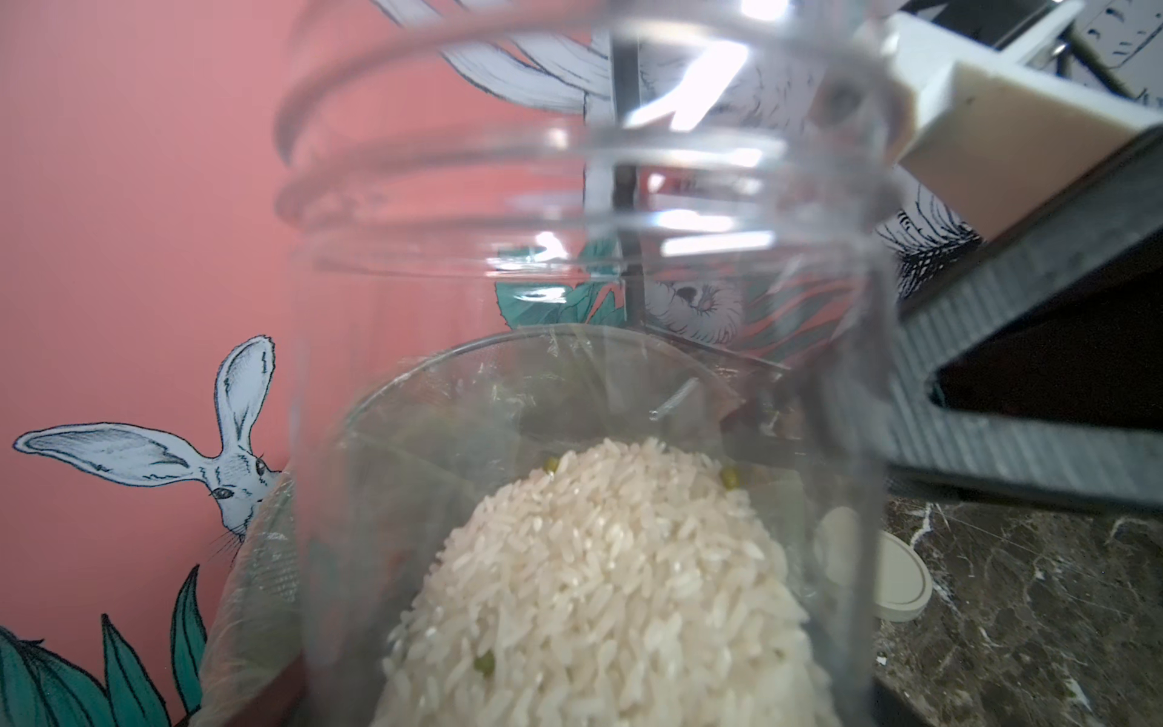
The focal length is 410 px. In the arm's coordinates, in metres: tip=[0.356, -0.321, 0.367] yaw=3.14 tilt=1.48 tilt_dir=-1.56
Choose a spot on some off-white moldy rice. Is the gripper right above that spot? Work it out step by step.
Off-white moldy rice: at (611, 574)
Going straight down, the gripper lands: below the picture
Offset right in the picture ≈ 0.011 m
Offset up in the picture ≈ -0.017 m, after correcting for the viewing angle (in raw pixels, the point is above the landing spot)
Picture right, in the arm's axes = (cos(yaw), sin(yaw)) = (cos(3.14), sin(3.14)) = (-1.000, 0.002)
Picture up, in the arm's axes = (-sin(yaw), cos(yaw)) = (-0.002, -1.000)
Move = offset right · picture right + offset up · picture up = 0.011 · (-1.000, 0.002) + (-0.017) · (-0.002, -1.000) = (-0.011, 0.017) m
Goal = tip + move = (0.356, -0.321) + (-0.011, 0.017) = (0.345, -0.304) m
Distance to move = √((-0.011)² + 0.017²) = 0.02025 m
Lined up (within 0.02 m)? 0.02025 ≥ 0.02, so no
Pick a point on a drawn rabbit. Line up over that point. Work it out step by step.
Drawn rabbit: at (131, 455)
Going straight down, the gripper lands: below the picture
Offset right in the picture ≈ -0.387 m
Offset up in the picture ≈ 0.189 m
Picture right, in the arm's axes = (cos(yaw), sin(yaw)) = (cos(3.14), sin(3.14)) = (-1.000, 0.002)
Picture up, in the arm's axes = (-sin(yaw), cos(yaw)) = (-0.002, -1.000)
Move = offset right · picture right + offset up · picture up = -0.387 · (-1.000, 0.002) + 0.189 · (-0.002, -1.000) = (0.387, -0.190) m
Goal = tip + move = (0.356, -0.321) + (0.387, -0.190) = (0.743, -0.511) m
Distance to move = √(0.387² + (-0.190)²) = 0.431 m
Lined up before moving (within 0.02 m)? 0.431 ≥ 0.02, so no
